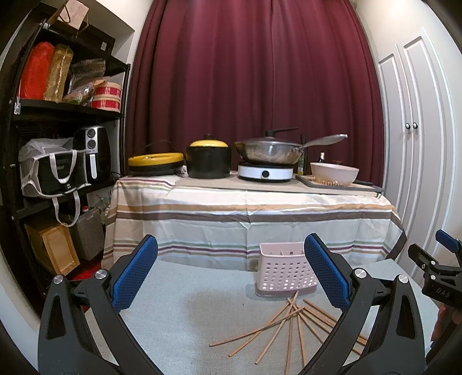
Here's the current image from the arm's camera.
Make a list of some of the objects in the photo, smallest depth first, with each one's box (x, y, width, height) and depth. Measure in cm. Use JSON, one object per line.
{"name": "pink plastic basket", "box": [255, 242, 63, 55], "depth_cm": 39.6}
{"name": "striped tablecloth", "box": [103, 176, 303, 94], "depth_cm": 62.6}
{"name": "white bowl", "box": [310, 162, 49, 24], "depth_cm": 64.9}
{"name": "black air fryer", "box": [73, 125, 38, 58], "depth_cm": 69.5}
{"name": "white portable stove", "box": [238, 162, 55, 20], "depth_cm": 73.9}
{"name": "yellow lid pan", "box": [128, 153, 55, 13], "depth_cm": 74.2}
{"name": "black pot", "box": [186, 139, 45, 40], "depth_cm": 76.0}
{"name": "dark red curtain", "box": [126, 0, 258, 184], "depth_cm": 97.8}

